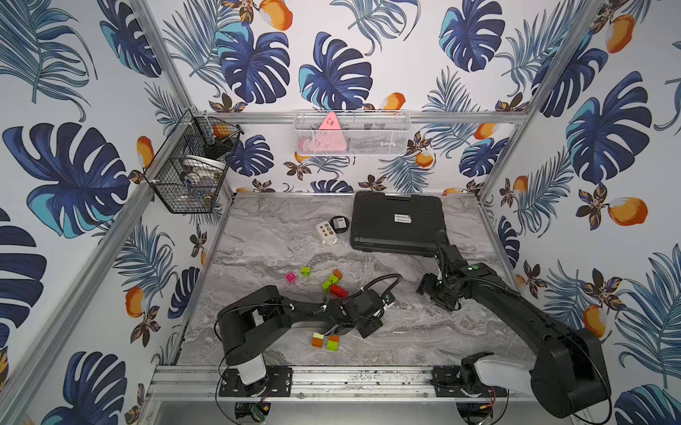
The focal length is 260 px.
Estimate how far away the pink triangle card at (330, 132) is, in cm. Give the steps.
Actual size ≈ 13.2 cm
Opposite edges: (330, 112), (330, 151)
Size in pixels = 151 - 112 = 39 px
Distance = focal length × actual size / size in pixels = 260 × 13.2 / 39 = 88.0 cm
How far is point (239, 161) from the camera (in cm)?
114.0
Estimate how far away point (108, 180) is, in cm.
62.0
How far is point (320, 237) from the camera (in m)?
1.060
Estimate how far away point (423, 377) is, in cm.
77.5
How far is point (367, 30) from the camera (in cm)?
76.2
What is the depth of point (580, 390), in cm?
41.8
